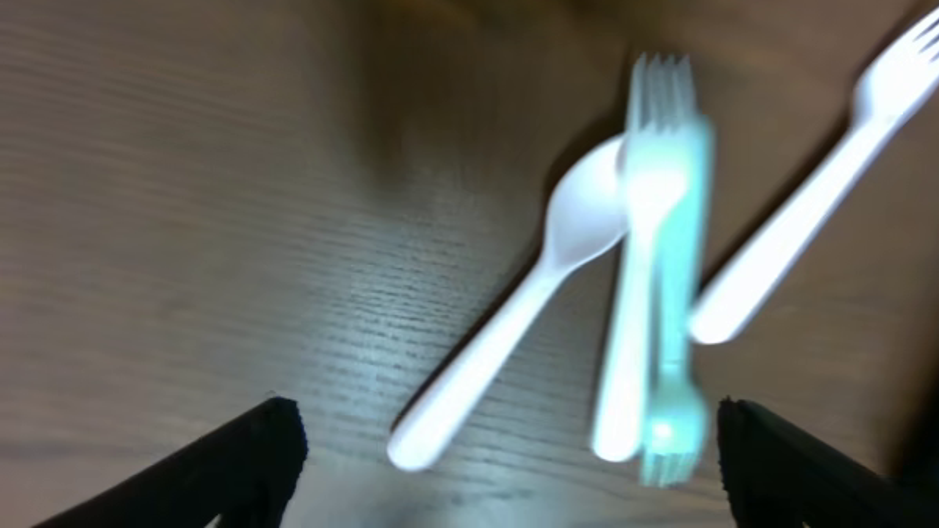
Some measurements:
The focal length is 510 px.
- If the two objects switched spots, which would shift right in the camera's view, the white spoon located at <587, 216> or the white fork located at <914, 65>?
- The white spoon.
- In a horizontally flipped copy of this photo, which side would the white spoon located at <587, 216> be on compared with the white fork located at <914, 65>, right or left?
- Right.
